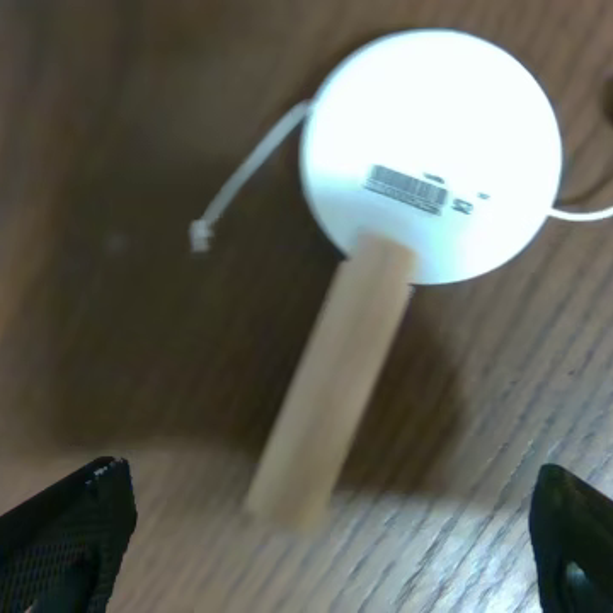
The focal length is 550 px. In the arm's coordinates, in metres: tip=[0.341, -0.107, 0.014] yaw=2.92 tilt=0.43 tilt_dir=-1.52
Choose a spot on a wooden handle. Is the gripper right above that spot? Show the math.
Wooden handle: pixel (338, 378)
Going straight down, the gripper lands at: (336, 471)
Error right in the picture ≈ 0.001 m
Error up in the picture ≈ 0.020 m
Picture right, in the arm's axes = (cos(yaw), sin(yaw)) = (cos(2.92), sin(2.92)) = (-0.976, 0.220)
Picture up, in the arm's axes = (-sin(yaw), cos(yaw)) = (-0.220, -0.976)
Move = error right * picture right + error up * picture up = 0.001 * (-0.976, 0.220) + 0.020 * (-0.220, -0.976) = (-0.005, -0.019) m
Target = tip + move = (0.341, -0.107) + (-0.005, -0.019) = (0.336, -0.126) m
Distance to move = sqrt((-0.005)^2 + (-0.019)^2) = 0.01965 m
Lined up (within 0.02 m)? 0.01965 < 0.02, so yes
